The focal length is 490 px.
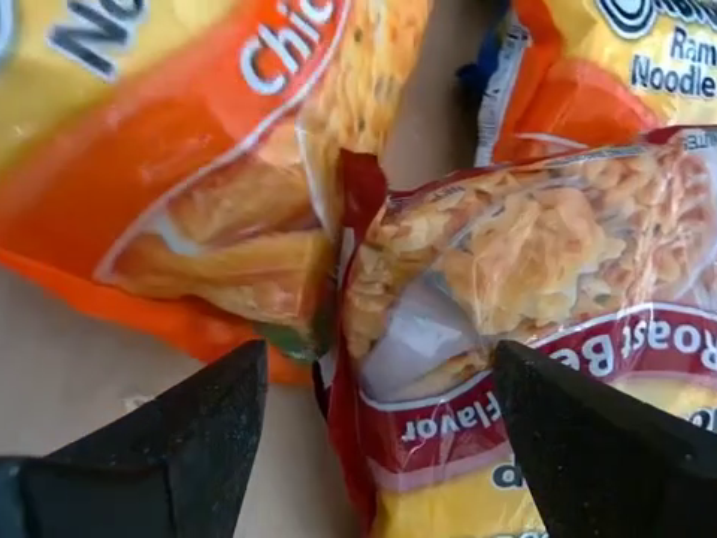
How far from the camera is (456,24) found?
8.35 inches

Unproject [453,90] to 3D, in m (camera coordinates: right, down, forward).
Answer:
(0.040, -0.075, 0.206)

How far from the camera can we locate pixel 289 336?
0.117m

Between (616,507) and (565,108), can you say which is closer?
(616,507)

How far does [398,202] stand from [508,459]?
0.230 ft

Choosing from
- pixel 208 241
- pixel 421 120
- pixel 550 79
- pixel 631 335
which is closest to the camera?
pixel 208 241

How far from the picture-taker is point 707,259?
0.134 metres

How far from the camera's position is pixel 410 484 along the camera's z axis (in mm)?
122

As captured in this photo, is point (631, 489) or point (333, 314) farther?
point (333, 314)

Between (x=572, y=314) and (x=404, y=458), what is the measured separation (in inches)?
2.14

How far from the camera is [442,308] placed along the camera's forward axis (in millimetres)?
116

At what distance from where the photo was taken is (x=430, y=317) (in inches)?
4.56

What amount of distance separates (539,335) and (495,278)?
0.71 inches

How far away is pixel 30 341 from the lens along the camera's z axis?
0.104 m

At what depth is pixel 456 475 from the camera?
12.2 cm

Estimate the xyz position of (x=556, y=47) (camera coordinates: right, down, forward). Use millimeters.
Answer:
(60, -67, 150)

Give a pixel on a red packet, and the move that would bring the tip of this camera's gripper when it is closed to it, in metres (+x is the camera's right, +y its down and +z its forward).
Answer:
[554,284], offset (0.042, -0.017, 0.007)

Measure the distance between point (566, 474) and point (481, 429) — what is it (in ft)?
0.138
